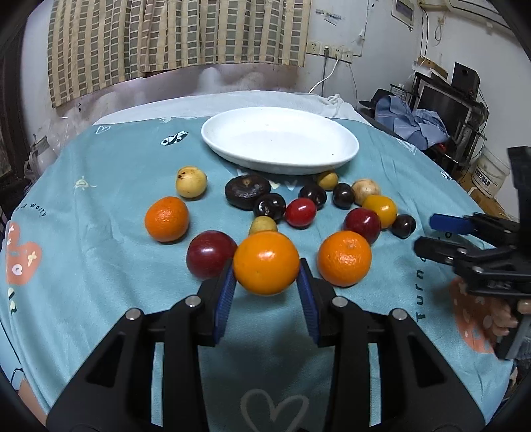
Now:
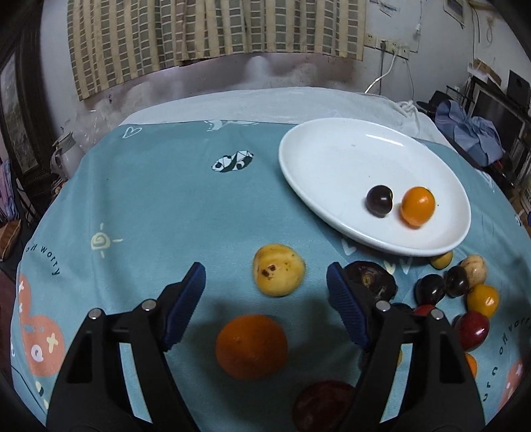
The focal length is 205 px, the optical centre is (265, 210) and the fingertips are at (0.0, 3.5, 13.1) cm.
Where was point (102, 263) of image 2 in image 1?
[82, 193]
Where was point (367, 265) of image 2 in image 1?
[249, 175]
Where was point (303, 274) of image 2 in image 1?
[205, 182]
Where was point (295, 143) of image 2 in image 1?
[217, 123]
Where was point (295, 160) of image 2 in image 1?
[214, 132]
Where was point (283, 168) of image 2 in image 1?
[203, 135]
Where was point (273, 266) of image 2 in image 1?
[184, 172]
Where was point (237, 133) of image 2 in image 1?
[179, 123]
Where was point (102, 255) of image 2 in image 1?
[83, 189]
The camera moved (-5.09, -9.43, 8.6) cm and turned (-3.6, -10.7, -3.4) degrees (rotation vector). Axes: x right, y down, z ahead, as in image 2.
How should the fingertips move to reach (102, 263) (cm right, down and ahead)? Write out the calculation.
In image 1: (82, 193)
Lens distortion: too large to triangulate
Depth by eye ≈ 13.8 cm
Right of the camera ≈ -14.9 cm
Down from the camera ≈ 4.8 cm
Offset = (right, down, depth) − fingertips = (-14.9, 4.8, 13.8) − (0.0, 3.5, 13.1) = (-14.9, 1.3, 0.7) cm
Is that point where the fingertips would close? no
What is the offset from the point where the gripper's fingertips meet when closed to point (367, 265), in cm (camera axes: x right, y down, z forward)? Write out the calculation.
In image 1: (249, 175)
Lens distortion: too large to triangulate
Depth by eye ≈ 13.7 cm
Right of the camera ≈ 7.8 cm
Down from the camera ≈ 4.1 cm
Offset = (right, down, depth) − fingertips = (7.8, 4.1, 13.7) − (0.0, 3.5, 13.1) = (7.8, 0.6, 0.6) cm
Is that point where the fingertips would close? no
